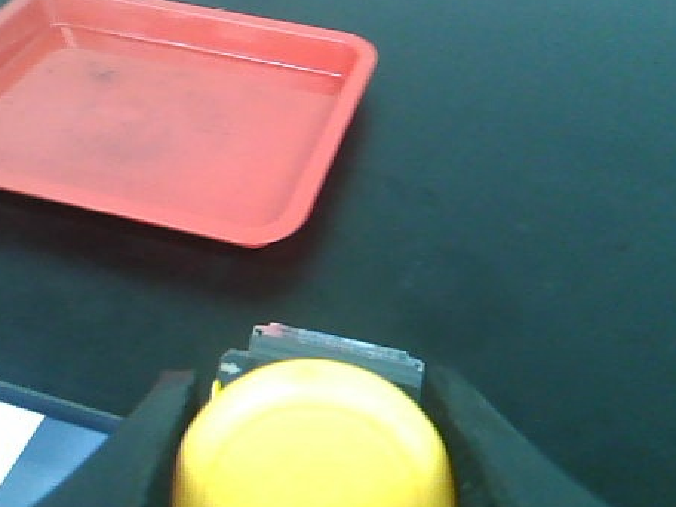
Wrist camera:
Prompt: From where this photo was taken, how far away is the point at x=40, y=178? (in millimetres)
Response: 524 millimetres, roughly.

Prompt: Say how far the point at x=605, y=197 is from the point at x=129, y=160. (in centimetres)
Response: roughly 35.1 centimetres

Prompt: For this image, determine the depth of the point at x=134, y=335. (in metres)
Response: The depth is 0.437 metres.

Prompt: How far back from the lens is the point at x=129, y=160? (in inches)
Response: Roughly 21.4 inches from the viewpoint.

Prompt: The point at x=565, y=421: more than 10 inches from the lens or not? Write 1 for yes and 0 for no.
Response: 1

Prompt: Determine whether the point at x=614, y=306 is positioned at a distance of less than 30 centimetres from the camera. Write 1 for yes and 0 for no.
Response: 0

